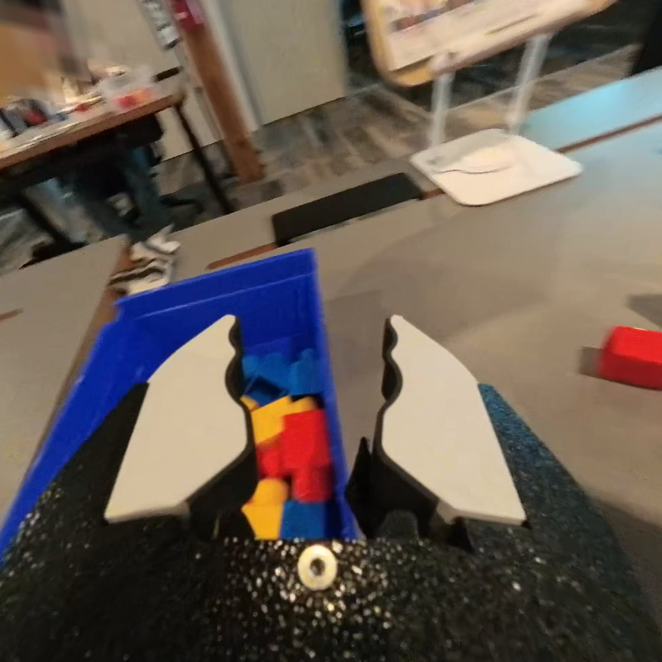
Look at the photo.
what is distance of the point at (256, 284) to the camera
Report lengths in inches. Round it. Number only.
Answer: 13
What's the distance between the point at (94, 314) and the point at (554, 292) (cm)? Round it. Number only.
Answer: 58
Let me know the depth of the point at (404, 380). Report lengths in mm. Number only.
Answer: 94
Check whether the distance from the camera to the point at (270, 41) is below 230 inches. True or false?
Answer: True.
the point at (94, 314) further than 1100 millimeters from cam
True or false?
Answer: False.
